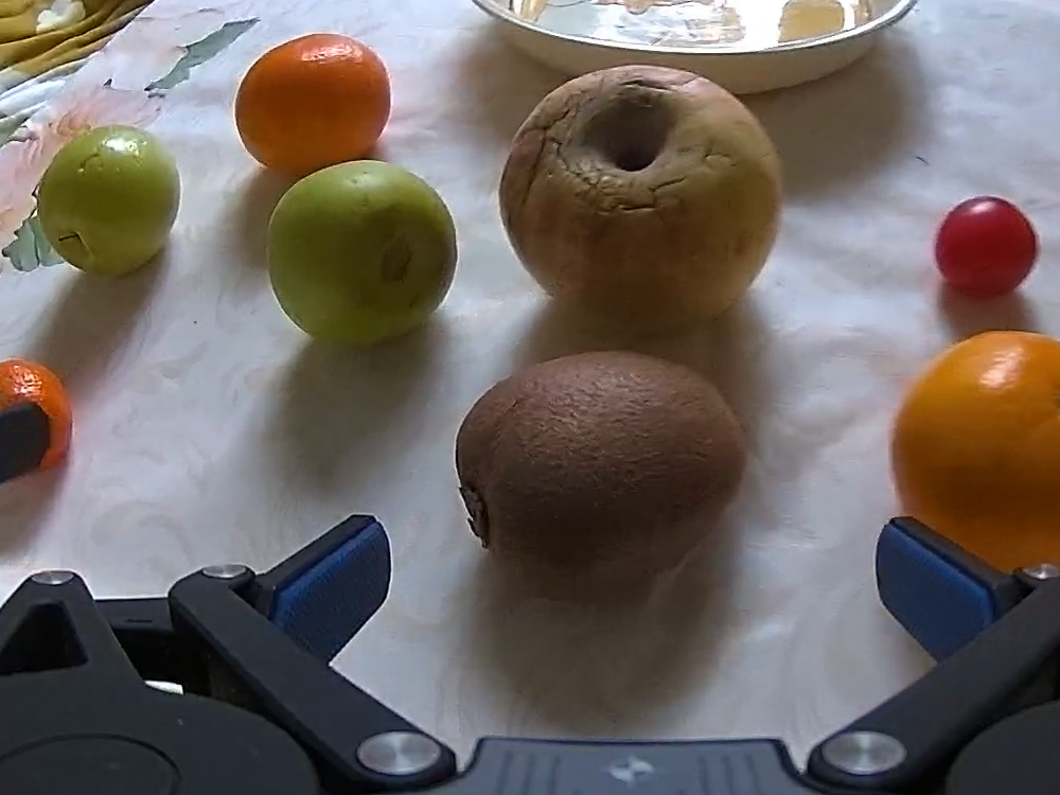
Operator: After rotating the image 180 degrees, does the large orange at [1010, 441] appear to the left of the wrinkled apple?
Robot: yes
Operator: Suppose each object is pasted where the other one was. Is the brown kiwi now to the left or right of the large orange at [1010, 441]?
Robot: right
